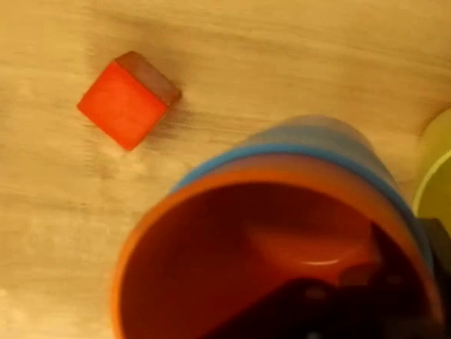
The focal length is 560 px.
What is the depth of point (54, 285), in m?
0.39
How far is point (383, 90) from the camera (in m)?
0.31
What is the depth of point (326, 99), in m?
0.32
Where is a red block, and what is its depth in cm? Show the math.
Pixel: (125, 101)
Endpoints: (101, 129), (155, 68)
Apparent size = √((155 − 101)² + (129 − 68)²) = 81 px
True size ≈ 4.4 cm
Depth = focal length × true size ÷ apparent size = 560 × 4.4 ÷ 81 = 30.4 cm
